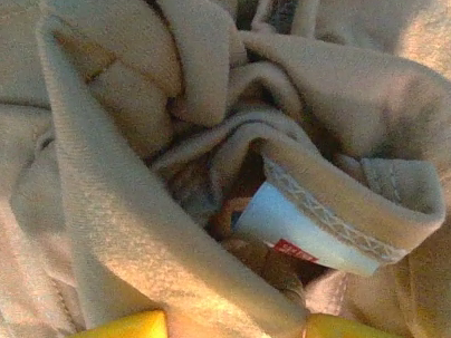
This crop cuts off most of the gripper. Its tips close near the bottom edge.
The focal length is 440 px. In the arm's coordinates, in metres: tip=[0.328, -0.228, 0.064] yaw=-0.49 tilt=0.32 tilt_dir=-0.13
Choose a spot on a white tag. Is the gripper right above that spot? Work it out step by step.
White tag: at (303, 233)
Going straight down, the gripper lands at: (235, 336)
Offset right in the picture ≈ 0.016 m
Offset up in the picture ≈ 0.022 m
Picture right, in the arm's axes = (cos(yaw), sin(yaw)) = (cos(-0.49), sin(-0.49)) = (0.882, -0.471)
Picture up, in the arm's axes = (-sin(yaw), cos(yaw)) = (0.471, 0.882)
Move = offset right × picture right + offset up × picture up = 0.016 × (0.882, -0.471) + 0.022 × (0.471, 0.882) = (0.024, 0.012) m
Target = tip + move = (0.328, -0.228) + (0.024, 0.012) = (0.352, -0.216) m
Length of the move = √(0.024² + 0.012²) = 0.027 m
Lined up (within 0.02 m)? 0.027 ≥ 0.02, so no
